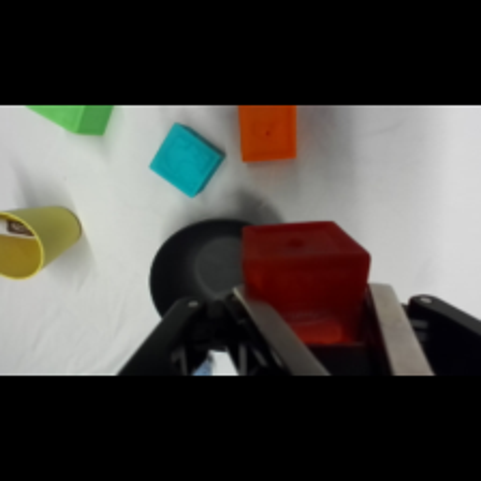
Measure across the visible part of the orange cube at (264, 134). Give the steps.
Actual span ~ 5.2 cm
Opposite edges: (241, 134), (295, 134)
Span in pixels = 295 - 241 = 54 px
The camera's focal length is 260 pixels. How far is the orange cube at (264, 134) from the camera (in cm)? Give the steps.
Depth = focal length * actual span / span in pixels = 260 * 5.2 / 54 = 25.0 cm
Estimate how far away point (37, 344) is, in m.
0.414
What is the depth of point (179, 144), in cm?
26.1
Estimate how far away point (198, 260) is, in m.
0.348
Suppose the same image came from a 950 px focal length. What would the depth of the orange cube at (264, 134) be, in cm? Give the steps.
Depth = focal length * actual span / span in pixels = 950 * 5.2 / 54 = 91.5 cm
